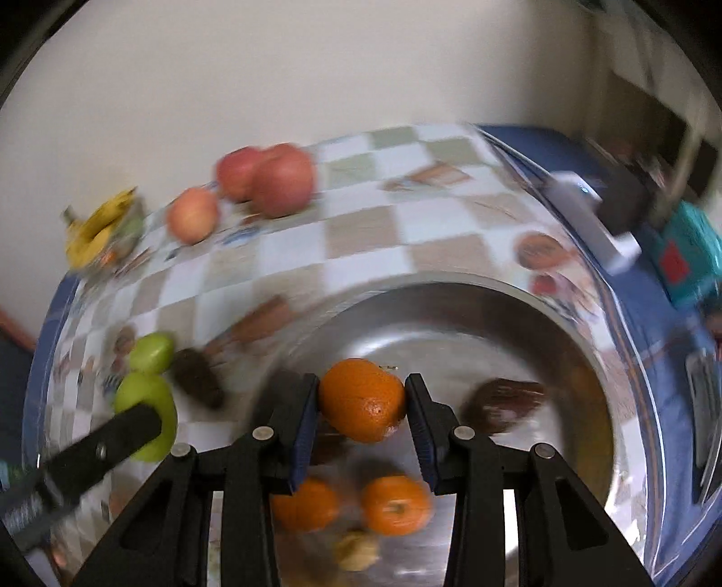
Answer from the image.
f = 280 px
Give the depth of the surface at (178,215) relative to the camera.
The surface at (178,215) appears at a camera distance of 25.5 centimeters.
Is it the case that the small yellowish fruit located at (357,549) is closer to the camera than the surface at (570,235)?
Yes
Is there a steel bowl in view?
Yes
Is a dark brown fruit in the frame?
Yes
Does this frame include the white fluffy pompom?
No
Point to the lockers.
I don't see any lockers in this image.
